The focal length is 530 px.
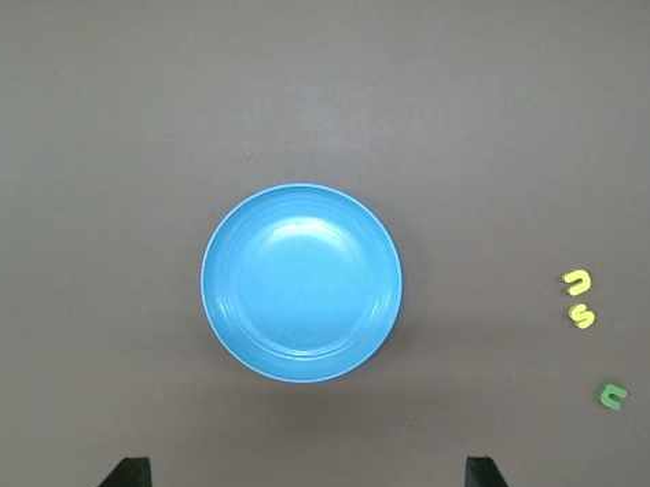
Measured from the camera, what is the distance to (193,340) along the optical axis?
0.556 m

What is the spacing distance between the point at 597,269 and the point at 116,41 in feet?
1.758

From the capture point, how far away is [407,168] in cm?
53.6

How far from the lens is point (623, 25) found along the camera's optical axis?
1.699 ft

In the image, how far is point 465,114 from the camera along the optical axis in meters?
0.530

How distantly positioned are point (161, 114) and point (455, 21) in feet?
1.003

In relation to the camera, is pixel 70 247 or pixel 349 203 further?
pixel 70 247

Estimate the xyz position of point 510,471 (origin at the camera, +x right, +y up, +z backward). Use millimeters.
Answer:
(197, -243, -547)

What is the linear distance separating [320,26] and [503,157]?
22.2cm

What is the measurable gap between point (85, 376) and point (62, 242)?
5.66 inches

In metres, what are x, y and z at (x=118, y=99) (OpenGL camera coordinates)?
(-0.206, 0.144, -0.546)

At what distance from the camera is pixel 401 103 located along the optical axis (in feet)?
1.747

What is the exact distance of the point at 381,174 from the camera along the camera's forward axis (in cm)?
53.8

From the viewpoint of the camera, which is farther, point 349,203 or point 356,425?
point 356,425

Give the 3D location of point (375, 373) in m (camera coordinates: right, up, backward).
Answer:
(0.053, -0.136, -0.549)

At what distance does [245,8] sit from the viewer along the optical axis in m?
0.535

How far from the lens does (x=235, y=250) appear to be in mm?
540

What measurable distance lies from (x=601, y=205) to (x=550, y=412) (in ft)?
0.725

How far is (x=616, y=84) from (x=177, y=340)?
514 millimetres

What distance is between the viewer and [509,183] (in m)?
0.532

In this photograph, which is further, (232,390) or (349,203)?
(232,390)
